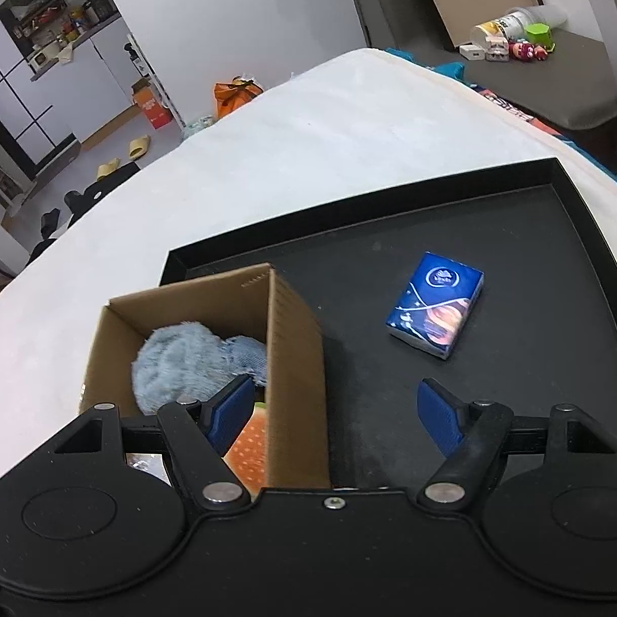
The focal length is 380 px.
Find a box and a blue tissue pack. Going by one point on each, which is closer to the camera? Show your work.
Box: at (156, 114), depth ≈ 162.0 cm
Blue tissue pack: at (432, 308), depth ≈ 24.6 cm
Depths: 24.6 < 162.0
Closer to the camera: blue tissue pack
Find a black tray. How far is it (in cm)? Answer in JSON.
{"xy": [553, 329], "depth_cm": 23.1}
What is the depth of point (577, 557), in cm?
3.5
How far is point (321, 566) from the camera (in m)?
0.04
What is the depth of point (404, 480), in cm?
21.3
